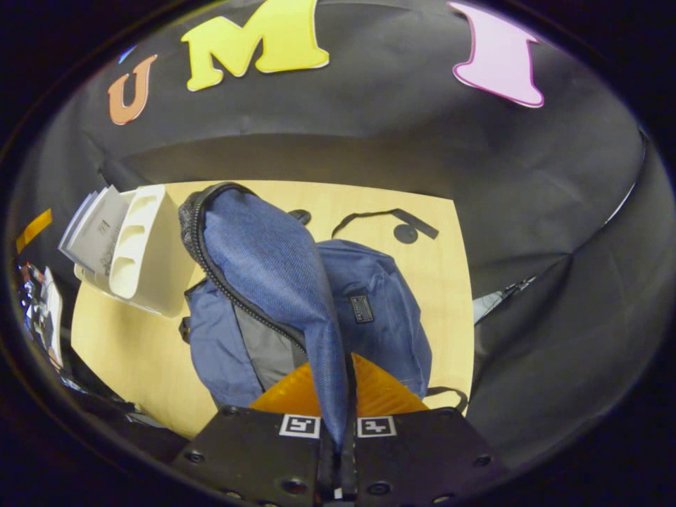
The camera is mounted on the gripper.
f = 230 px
Question: Depth difference? the point at (341, 172) vs. the point at (241, 328).
A) 148 mm B) 211 mm
Answer: B)

Question: quick q: the point at (158, 160) under 270 mm from the cam?
A) No B) Yes
Answer: A)

Question: Could you tell me how far apart the point at (384, 422) and the point at (297, 110) really are?
A) 305 mm B) 522 mm
Answer: B)

Question: Which is the more distant of the point at (297, 110) and the point at (384, 422)?
A) the point at (297, 110) B) the point at (384, 422)
Answer: A)

Question: quick q: the point at (306, 280) farther from cam than the point at (255, 147)?
A) No B) Yes
Answer: A)

Question: Determine the distance from the point at (241, 328) to the point at (158, 160).
A) 659 mm B) 953 mm C) 1378 mm
Answer: A)

